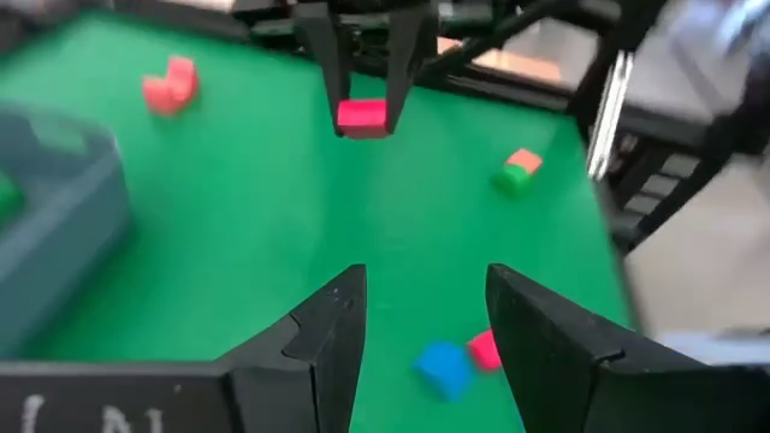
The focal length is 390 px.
If the image were mistakenly rotated 180 degrees, which side of centre would the grey bin at <65, 230> land on, left or right?
Answer: Right
Which side of the image centre is crowded by the grey bin at <65, 230>, left or right?
Answer: Left
If the picture were mirrored top-to-bottom, would the small blue cube at <445, 368> then sit nearer the top edge than the green block at <511, 179>?
Answer: Yes
If a level laser beam moves downward across the image from its top, which of the green block at <511, 179> or the pink block at <483, 348> does it cross first?
Answer: The green block
